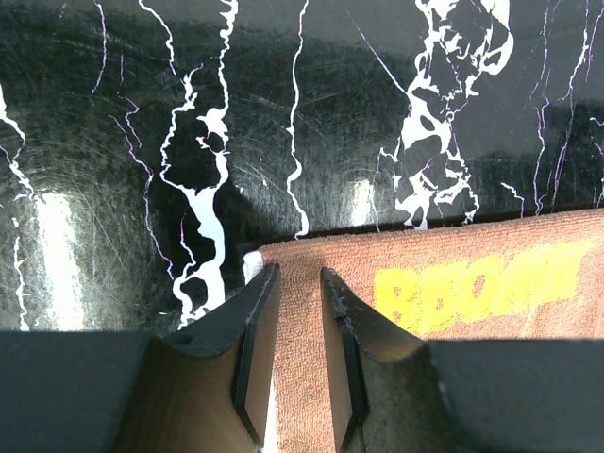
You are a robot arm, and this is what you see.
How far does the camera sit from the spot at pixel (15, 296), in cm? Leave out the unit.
12.2
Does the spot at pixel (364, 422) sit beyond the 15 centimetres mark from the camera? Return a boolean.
false
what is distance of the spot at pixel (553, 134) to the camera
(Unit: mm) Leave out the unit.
196
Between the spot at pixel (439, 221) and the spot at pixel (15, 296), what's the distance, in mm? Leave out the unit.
176
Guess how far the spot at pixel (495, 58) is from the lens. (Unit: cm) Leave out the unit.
17.0
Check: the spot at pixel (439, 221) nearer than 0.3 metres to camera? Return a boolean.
true
